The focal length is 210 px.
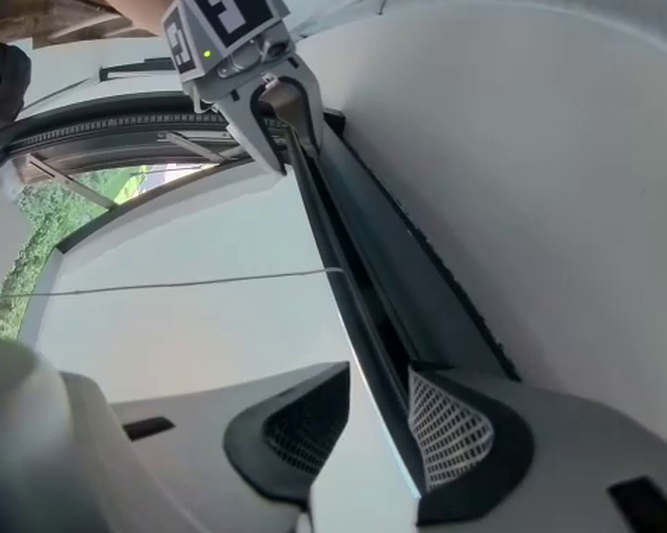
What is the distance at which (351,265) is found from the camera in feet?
0.534

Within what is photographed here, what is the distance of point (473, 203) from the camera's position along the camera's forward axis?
182 millimetres

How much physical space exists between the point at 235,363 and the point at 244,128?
0.257 meters

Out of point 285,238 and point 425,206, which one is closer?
point 425,206

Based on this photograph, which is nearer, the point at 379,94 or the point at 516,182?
the point at 516,182

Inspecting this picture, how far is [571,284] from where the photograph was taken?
100 millimetres

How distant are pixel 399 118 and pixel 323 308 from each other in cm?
30.4

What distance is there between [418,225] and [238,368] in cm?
29.2

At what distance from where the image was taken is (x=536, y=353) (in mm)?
128

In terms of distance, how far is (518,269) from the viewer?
14.4cm

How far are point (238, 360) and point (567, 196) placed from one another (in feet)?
1.216

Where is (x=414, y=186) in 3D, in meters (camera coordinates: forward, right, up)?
(0.263, 0.108, 0.110)

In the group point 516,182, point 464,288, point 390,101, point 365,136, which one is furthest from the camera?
point 365,136

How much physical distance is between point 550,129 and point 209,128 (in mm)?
531

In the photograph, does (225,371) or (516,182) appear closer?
(516,182)

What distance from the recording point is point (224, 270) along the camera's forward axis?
12.64 inches

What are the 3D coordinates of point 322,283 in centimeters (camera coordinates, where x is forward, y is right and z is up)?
(29.3, -1.6, -2.3)

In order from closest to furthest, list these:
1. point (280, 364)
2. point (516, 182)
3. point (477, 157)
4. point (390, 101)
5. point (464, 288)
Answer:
point (516, 182) → point (477, 157) → point (464, 288) → point (280, 364) → point (390, 101)

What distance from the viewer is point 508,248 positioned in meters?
0.151

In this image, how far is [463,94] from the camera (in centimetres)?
16.5

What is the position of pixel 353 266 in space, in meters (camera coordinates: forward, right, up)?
(0.162, 0.015, 0.000)

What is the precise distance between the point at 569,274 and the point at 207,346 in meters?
0.393

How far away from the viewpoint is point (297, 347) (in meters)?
0.247
